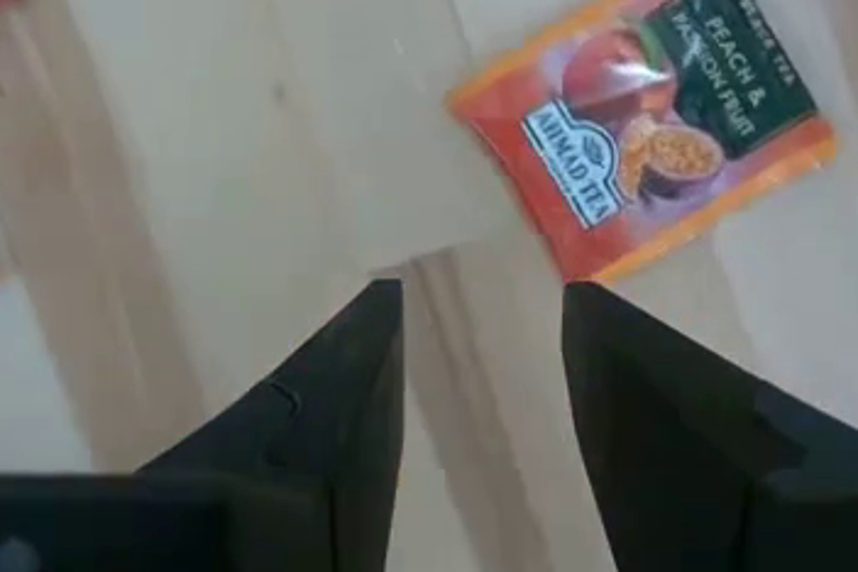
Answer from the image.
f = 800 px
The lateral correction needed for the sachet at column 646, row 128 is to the right.
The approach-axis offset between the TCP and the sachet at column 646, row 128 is 10 centimetres.
